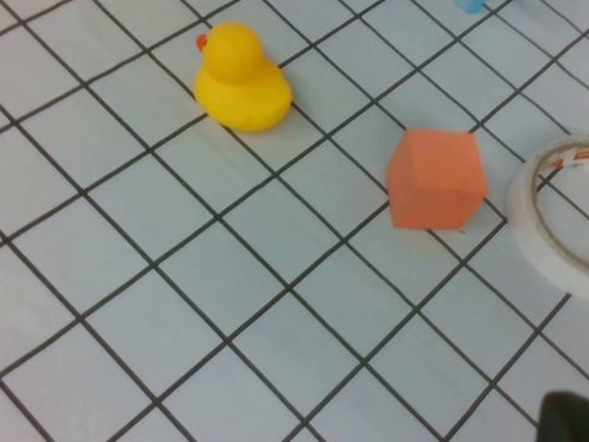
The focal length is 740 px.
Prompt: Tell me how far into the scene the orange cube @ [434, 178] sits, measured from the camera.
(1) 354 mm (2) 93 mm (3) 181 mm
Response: (1)

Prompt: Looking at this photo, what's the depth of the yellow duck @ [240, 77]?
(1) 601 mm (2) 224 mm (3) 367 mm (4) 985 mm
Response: (3)

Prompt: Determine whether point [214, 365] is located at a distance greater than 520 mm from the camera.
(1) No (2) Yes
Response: (1)

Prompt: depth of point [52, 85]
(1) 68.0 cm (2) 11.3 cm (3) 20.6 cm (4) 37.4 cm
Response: (4)

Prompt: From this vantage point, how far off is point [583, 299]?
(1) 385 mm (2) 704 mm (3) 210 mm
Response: (1)

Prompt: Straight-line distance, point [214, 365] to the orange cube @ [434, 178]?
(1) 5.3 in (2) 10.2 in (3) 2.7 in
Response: (1)

